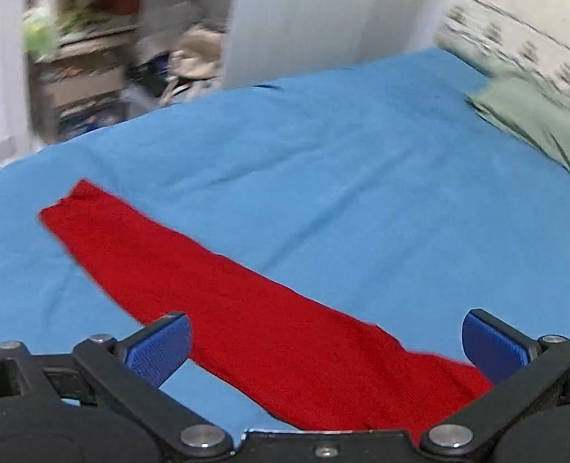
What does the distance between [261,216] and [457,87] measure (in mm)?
882

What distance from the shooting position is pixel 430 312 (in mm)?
468

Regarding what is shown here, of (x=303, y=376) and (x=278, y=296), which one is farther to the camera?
(x=278, y=296)

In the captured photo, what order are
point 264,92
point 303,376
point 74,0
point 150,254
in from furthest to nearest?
point 74,0, point 264,92, point 150,254, point 303,376

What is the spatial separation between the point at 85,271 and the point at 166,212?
12.5 centimetres

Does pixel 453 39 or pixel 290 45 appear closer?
pixel 290 45

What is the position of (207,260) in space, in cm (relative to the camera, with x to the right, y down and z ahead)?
(-8.3, 3.2, 44.6)

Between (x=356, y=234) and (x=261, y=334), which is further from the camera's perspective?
(x=356, y=234)

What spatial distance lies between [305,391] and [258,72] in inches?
33.10

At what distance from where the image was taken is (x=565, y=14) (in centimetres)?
106.6

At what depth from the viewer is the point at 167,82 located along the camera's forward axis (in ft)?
3.242

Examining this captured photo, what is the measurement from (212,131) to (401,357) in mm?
411

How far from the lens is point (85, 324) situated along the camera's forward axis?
35.6 centimetres

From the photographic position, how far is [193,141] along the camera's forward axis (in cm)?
57.7

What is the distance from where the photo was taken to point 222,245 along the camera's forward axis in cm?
46.9

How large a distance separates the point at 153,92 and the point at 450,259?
0.831 m

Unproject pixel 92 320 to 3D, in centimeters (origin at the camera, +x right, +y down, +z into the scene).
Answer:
(-18.4, 8.4, 36.1)

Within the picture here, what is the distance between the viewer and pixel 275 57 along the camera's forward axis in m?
1.006

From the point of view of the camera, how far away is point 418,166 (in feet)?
2.334

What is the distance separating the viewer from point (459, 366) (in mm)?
409

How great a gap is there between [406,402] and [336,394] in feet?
0.237

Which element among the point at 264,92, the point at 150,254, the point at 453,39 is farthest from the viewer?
the point at 453,39

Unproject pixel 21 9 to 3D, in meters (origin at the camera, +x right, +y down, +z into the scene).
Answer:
(-0.603, -0.481, 0.700)
